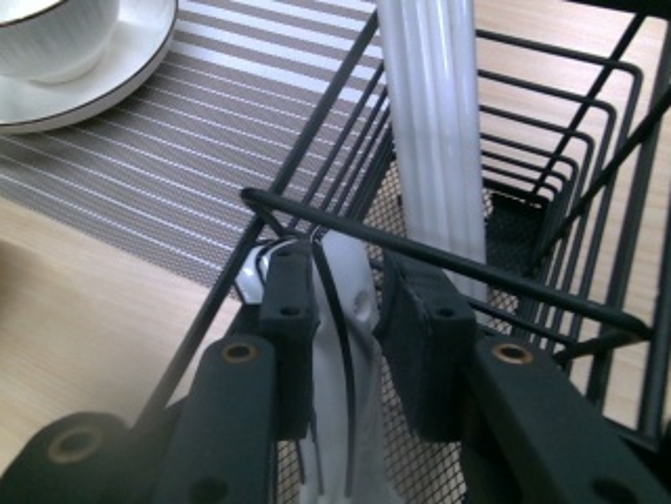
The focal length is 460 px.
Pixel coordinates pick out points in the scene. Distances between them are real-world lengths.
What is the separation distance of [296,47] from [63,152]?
0.575 feet

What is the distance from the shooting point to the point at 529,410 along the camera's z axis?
0.060 meters

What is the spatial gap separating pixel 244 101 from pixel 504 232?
184mm

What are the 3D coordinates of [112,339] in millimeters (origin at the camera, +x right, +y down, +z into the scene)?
(-115, 45, 228)

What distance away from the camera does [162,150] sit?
28.5cm

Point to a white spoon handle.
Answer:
(330, 364)

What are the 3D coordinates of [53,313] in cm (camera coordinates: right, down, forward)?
(-15.1, 3.3, 23.4)

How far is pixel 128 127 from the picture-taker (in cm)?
29.5

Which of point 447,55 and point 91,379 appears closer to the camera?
point 447,55

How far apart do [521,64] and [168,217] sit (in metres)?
0.252

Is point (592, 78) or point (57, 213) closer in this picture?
point (57, 213)

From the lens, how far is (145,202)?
267 millimetres

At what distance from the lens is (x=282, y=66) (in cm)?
31.7

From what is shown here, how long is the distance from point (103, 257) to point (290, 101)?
15.3 cm

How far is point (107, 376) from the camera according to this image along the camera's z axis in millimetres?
219

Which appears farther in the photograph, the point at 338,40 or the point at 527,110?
the point at 338,40

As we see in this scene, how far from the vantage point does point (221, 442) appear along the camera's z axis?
2.04 inches

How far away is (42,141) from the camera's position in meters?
0.291
